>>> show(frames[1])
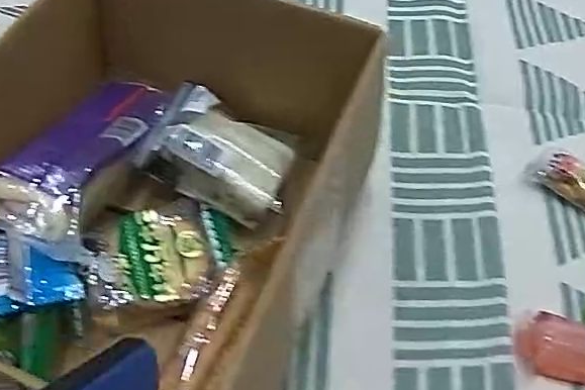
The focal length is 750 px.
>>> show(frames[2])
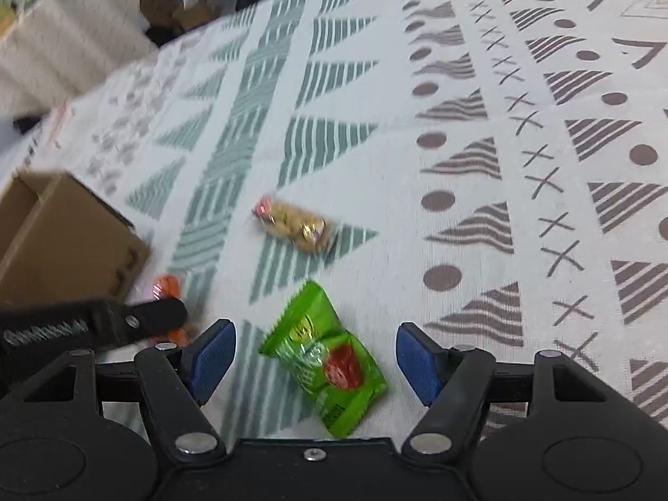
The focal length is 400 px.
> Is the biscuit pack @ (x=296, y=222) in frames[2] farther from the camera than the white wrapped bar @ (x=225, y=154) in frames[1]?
no
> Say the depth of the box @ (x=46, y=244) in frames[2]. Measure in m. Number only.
0.211
